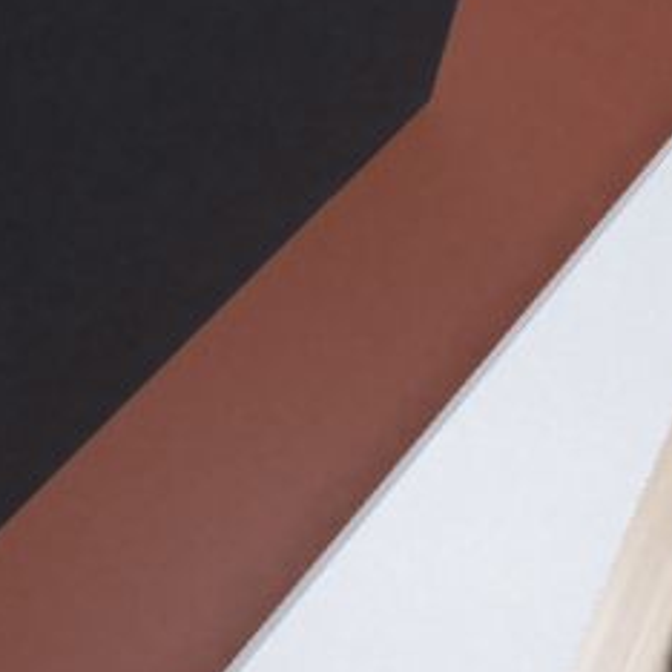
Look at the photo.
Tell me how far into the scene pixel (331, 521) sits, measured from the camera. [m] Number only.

1.151

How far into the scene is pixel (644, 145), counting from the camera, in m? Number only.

1.343

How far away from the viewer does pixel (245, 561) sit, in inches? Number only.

44.6

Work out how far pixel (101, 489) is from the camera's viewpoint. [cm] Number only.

114.7

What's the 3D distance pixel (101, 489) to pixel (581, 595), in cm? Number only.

99.6

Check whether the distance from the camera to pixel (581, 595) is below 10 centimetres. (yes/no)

no

